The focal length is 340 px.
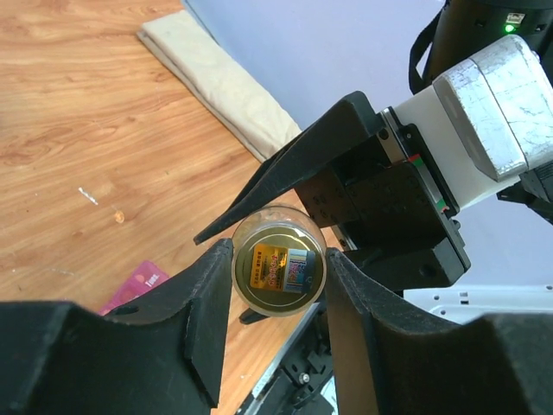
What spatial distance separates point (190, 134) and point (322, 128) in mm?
397

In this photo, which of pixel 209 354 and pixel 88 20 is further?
pixel 88 20

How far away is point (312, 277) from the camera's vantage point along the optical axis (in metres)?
0.143

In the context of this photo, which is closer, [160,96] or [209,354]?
[209,354]

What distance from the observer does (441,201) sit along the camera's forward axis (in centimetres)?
16.0

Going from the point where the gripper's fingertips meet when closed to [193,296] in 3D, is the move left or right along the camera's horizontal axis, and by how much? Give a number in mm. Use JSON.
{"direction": "left", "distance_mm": 22}

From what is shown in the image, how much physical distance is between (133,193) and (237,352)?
0.761 ft

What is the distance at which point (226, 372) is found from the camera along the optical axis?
1.280 ft

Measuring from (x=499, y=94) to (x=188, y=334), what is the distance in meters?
0.113

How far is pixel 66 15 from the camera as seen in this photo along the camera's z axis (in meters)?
0.462

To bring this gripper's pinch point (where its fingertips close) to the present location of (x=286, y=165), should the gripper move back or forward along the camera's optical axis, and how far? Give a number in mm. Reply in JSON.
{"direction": "forward", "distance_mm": 25}

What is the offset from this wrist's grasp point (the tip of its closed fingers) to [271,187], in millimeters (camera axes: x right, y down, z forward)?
(-5, -31, 28)

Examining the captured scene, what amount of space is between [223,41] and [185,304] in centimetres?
78.0

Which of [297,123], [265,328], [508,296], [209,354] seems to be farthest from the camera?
[297,123]

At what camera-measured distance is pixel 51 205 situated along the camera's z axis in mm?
348

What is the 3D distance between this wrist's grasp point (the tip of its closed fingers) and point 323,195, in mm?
72

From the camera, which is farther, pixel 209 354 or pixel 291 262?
pixel 291 262

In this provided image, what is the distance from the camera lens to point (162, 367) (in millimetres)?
61

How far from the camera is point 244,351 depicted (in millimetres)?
416

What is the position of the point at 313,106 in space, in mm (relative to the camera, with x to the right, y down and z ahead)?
(65, -217, 705)

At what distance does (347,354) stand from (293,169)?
0.327 feet

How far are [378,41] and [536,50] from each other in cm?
47.7

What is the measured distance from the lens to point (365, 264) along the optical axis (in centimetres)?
18.0

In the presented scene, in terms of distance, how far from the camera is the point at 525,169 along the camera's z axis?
0.106m

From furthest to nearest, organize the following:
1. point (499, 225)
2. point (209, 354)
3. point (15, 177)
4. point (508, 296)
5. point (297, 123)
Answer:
point (297, 123) > point (499, 225) > point (508, 296) > point (15, 177) > point (209, 354)

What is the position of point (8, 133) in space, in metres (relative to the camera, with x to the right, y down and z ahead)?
(-0.288, -0.081, 0.351)

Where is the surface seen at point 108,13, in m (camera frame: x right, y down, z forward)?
(-0.267, -0.303, 0.513)
